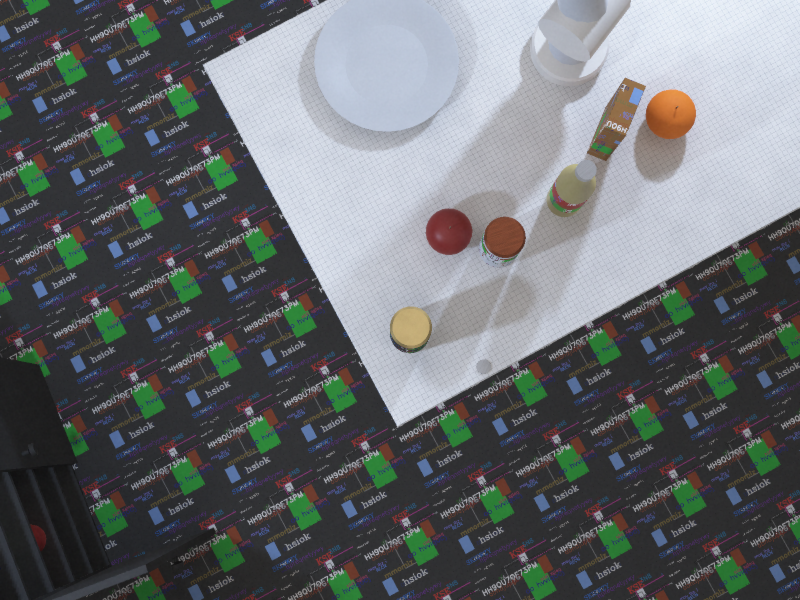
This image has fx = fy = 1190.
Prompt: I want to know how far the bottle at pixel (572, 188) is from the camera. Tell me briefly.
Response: 1.84m.

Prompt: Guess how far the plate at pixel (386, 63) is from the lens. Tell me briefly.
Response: Around 2.03m.

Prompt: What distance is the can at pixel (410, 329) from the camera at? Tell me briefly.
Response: That's 1.86m.

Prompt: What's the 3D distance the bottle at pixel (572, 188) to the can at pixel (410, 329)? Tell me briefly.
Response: They're about 0.33m apart.

